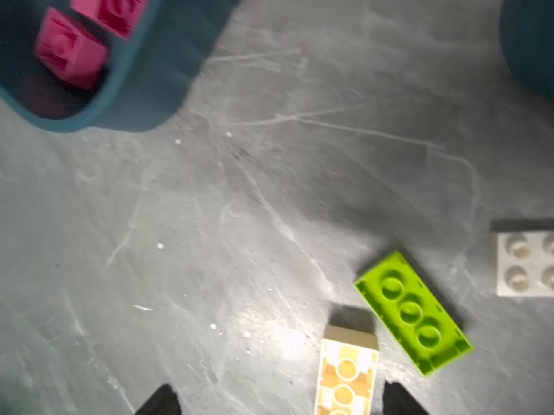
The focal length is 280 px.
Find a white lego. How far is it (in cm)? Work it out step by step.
Position in the image: (532, 256)
Edge pixels: (533, 231), (533, 296)
Size in the image = 296 − 231 = 65 px
Real size ≈ 3.2 cm
Depth = focal length × real size / size in the image = 280 × 3.2 / 65 = 13.8 cm
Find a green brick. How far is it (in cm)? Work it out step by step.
Position in the image: (403, 301)
Edge pixels: (391, 332), (435, 298)
Size in the image = √((435 − 391)² + (332 − 298)²) = 56 px
Real size ≈ 3.1 cm
Depth = focal length × real size / size in the image = 280 × 3.1 / 56 = 15.5 cm
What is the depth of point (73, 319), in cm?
25.0
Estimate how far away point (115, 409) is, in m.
0.248
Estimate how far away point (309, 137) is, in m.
0.176
